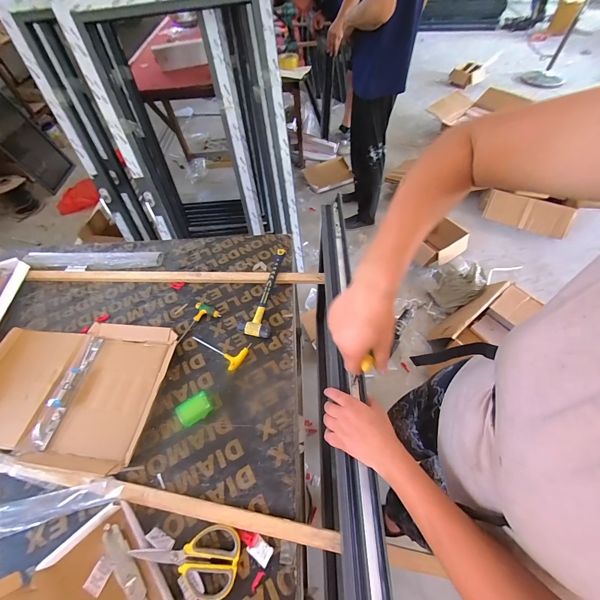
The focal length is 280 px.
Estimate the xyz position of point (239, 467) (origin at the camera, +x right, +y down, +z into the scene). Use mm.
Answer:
(-114, 317, 529)

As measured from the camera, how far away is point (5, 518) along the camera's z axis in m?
0.493

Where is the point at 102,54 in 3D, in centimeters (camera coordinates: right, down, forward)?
(-83.7, -104.2, 118.4)

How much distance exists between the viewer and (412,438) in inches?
27.23

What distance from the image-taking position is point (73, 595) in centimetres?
44.0

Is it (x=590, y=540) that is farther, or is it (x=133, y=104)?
(x=133, y=104)

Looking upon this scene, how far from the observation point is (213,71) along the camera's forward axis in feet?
3.975

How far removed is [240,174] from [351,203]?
1042mm

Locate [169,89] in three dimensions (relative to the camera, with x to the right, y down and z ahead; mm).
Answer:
(-906, -1467, 1942)

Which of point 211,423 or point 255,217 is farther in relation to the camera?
point 255,217

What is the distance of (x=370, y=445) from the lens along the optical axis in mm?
441

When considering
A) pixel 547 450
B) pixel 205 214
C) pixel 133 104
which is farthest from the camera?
pixel 205 214

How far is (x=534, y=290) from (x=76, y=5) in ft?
8.347

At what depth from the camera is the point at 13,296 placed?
30.35 inches

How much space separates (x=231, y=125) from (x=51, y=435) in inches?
53.59

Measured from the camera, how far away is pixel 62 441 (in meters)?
0.562

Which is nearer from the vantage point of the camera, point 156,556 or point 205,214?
point 156,556

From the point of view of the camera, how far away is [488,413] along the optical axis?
36.0cm

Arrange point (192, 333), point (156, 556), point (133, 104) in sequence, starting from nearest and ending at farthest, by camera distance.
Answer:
1. point (156, 556)
2. point (192, 333)
3. point (133, 104)

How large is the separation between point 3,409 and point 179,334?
368 mm

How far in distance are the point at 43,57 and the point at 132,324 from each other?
1.217 m

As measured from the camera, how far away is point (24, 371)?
63.4 centimetres

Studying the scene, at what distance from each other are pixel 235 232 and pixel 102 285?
141.6 centimetres
